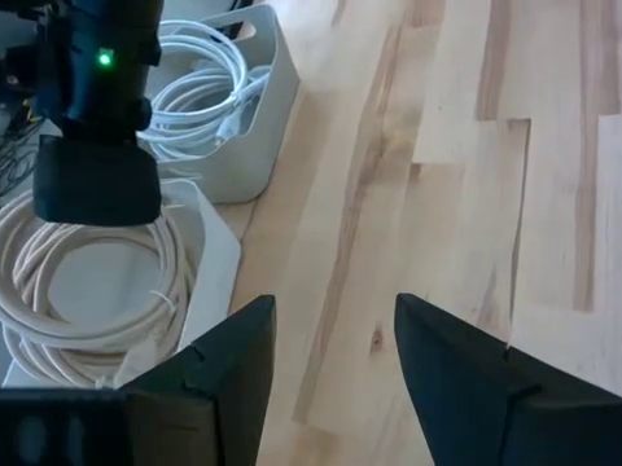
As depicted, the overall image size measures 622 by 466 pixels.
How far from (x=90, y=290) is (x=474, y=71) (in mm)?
385

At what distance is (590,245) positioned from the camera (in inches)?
11.05

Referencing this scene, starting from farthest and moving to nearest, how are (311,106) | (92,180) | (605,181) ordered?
(311,106)
(605,181)
(92,180)

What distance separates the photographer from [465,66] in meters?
0.389

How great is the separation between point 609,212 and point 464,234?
0.091 metres

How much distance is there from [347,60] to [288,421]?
1.183 feet

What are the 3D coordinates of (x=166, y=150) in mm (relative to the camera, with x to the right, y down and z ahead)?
(-143, -81, 407)

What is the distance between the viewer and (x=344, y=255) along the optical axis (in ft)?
1.130

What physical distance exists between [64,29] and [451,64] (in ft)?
1.056

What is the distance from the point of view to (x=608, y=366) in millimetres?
247

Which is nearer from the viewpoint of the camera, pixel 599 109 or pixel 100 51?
pixel 100 51

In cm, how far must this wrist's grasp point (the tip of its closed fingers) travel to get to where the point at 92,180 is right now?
16.1

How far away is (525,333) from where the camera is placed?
27.0cm

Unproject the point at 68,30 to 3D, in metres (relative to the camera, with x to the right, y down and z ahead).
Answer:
(-0.126, -0.105, 0.210)

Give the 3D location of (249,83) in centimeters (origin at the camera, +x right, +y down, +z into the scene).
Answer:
(-6.6, -16.0, 44.7)

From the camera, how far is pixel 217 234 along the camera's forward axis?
0.350 m

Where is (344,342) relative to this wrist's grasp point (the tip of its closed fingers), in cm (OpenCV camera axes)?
(1.9, 6.1, 20.1)

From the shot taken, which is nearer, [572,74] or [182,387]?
[182,387]

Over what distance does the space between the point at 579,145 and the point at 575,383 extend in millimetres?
310

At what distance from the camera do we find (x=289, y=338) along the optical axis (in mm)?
328

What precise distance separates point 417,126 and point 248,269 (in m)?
0.198

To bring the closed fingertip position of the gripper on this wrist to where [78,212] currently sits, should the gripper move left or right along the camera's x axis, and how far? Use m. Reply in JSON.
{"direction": "left", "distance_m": 0.124}

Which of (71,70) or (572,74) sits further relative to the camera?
(572,74)

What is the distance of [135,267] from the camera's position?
0.364m

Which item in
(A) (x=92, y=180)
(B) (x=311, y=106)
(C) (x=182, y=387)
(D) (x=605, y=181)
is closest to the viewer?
(C) (x=182, y=387)

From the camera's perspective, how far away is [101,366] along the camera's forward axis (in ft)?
0.984

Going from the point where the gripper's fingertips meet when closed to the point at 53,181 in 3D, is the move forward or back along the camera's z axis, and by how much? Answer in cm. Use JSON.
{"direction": "forward", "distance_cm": 9.1}
